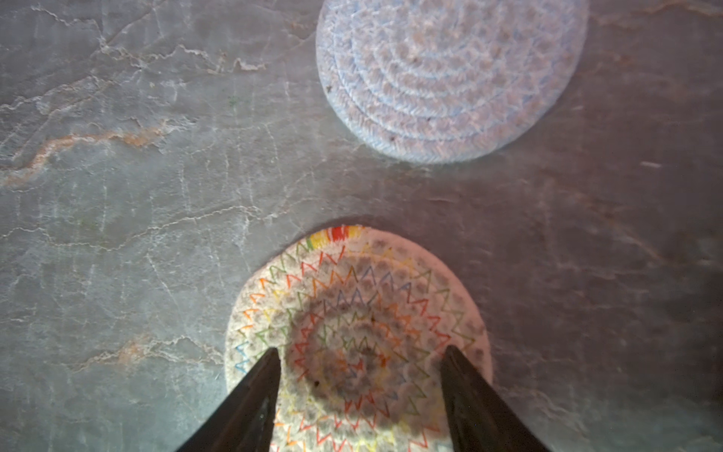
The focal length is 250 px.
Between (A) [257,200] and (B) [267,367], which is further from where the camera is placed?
(A) [257,200]

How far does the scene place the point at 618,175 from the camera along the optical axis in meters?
0.096

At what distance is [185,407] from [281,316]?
66mm

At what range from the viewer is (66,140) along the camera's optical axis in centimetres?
13.5

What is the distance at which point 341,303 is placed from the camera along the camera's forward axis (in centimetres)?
10.2

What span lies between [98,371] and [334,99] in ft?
0.552

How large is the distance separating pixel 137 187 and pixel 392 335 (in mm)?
140

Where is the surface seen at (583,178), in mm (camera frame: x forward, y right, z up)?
(97, 87, 15)

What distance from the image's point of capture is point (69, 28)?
13.8 cm

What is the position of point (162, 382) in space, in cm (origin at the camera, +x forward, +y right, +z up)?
(12.0, -9.2, -7.2)

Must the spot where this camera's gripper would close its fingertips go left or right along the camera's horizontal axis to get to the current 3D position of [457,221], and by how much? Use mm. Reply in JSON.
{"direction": "right", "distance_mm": 42}

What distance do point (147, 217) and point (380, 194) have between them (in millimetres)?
115

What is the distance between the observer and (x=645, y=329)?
9.2cm

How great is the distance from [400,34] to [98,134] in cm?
15.8

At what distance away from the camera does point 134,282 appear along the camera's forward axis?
125 mm

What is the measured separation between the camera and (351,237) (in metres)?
0.103

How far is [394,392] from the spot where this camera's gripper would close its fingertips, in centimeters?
2.0

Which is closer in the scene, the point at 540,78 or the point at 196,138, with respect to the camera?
the point at 540,78

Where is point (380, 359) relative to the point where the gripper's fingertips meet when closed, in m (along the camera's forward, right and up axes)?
(0.004, 0.010, -0.001)

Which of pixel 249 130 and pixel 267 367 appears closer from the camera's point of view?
pixel 267 367

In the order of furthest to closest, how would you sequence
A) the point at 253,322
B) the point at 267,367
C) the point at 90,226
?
1. the point at 90,226
2. the point at 253,322
3. the point at 267,367

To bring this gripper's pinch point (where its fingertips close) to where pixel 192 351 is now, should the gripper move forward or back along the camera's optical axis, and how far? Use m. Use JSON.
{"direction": "forward", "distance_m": 0.024}

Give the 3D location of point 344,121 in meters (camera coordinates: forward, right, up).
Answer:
(0.108, -0.005, 0.039)

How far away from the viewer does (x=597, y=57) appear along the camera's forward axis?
0.324 ft

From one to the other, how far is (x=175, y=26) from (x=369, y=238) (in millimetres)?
141

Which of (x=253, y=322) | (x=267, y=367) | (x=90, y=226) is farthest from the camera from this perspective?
(x=90, y=226)

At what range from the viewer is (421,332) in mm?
97
